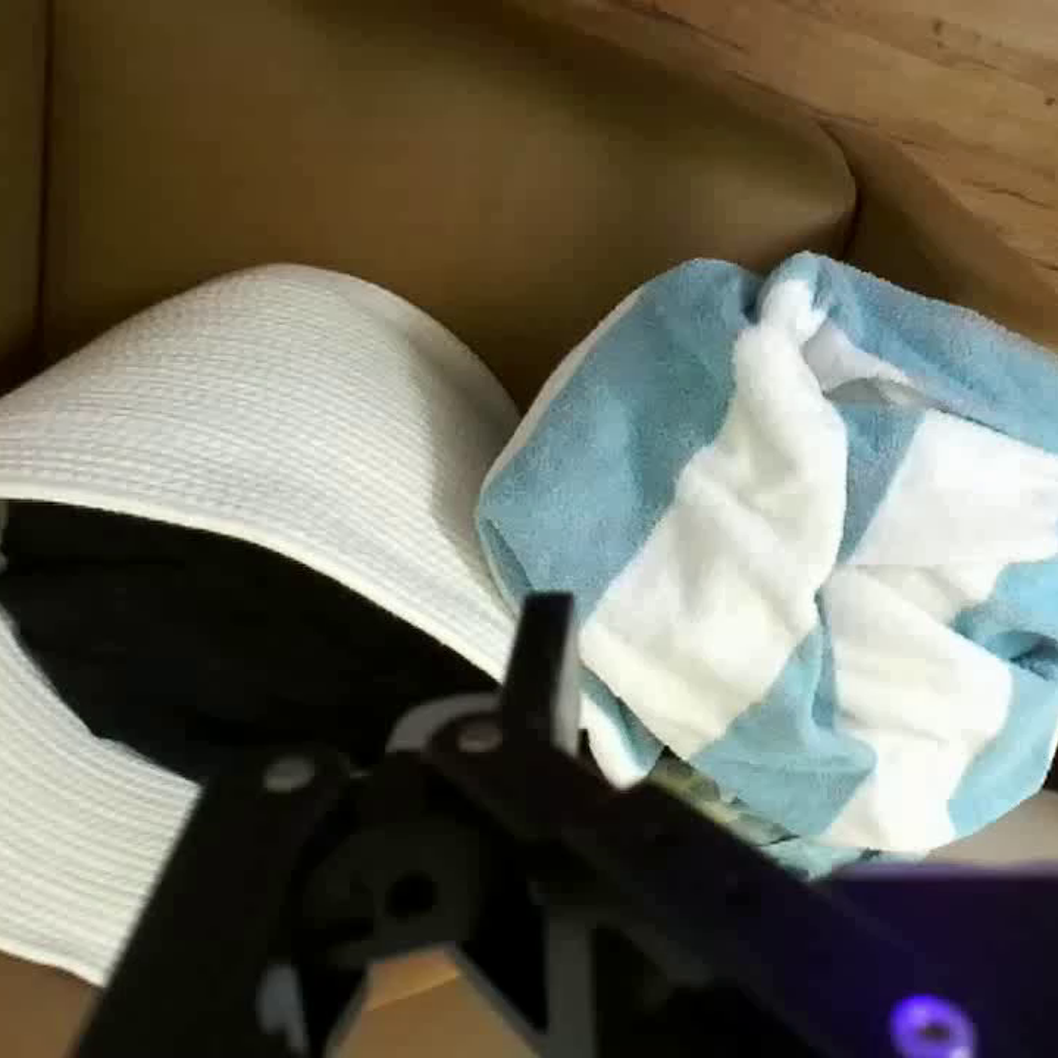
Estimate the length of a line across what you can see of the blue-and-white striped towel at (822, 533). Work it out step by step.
Physical size ≈ 30.6 cm
Edge pixels: (727, 789), (911, 294)
Apparent size = √((911 - 727)² + (789 - 294)²) = 528 px
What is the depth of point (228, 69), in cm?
70.1
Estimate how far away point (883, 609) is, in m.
0.586
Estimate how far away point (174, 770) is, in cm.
76.9
